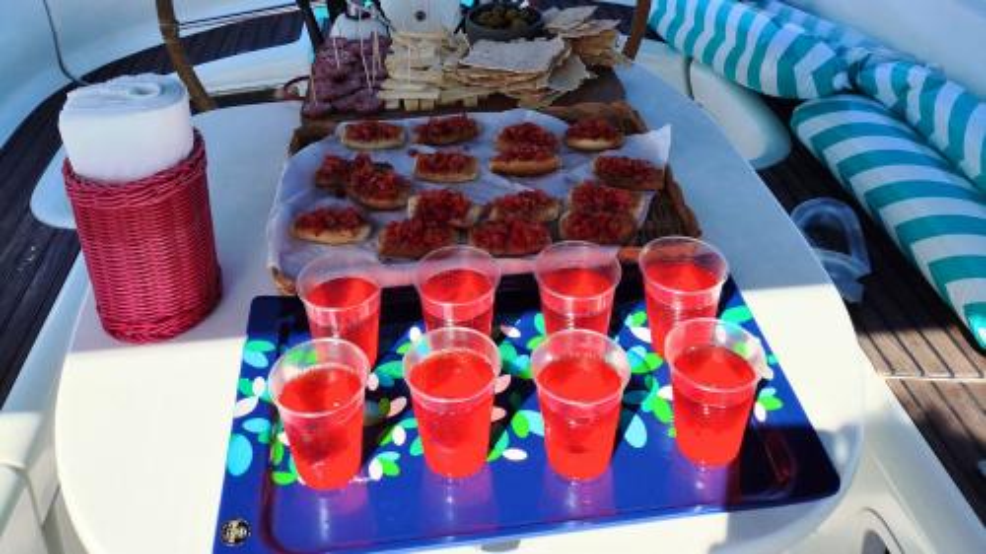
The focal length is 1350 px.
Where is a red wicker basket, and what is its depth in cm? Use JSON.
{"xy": [148, 249], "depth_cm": 109.4}
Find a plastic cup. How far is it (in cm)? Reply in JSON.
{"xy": [452, 397], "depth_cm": 99.3}
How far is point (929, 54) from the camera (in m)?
2.03
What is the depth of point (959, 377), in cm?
139.9
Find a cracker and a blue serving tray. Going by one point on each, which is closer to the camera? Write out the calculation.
Cracker: at (515, 54), depth ≈ 161.0 cm
Blue serving tray: at (515, 446), depth ≈ 102.5 cm
Depths: 102.5 < 161.0
Closer: blue serving tray
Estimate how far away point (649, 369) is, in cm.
110.3
